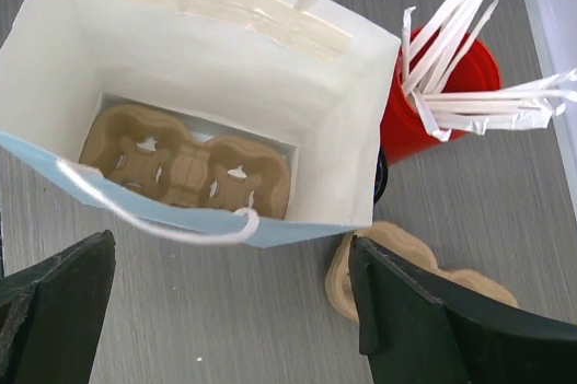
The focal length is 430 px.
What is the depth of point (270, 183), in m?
0.472
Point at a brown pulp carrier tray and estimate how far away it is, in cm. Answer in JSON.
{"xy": [140, 146], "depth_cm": 48.3}
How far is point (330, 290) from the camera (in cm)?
44.0
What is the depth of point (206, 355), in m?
0.462
